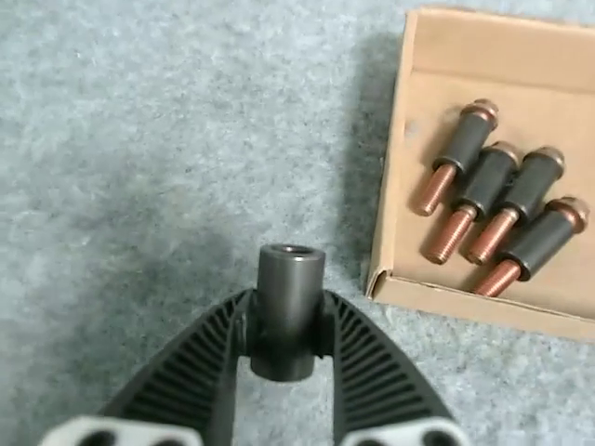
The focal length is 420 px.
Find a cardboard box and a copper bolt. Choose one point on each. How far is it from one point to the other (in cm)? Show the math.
Cardboard box: at (461, 56), depth ~ 24.7 cm
Copper bolt: at (461, 218), depth ~ 20.7 cm
Offset across the image ~ 9.7 cm
Depth offset = 24.7 - 20.7 = 4.0 cm
Straight-line distance = sqrt(offset across the image**2 + depth offset**2) = sqrt(9.7**2 + 4.0**2) = 10.5 cm
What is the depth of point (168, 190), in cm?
22.4
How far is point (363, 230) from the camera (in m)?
0.215
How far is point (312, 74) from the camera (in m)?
0.262
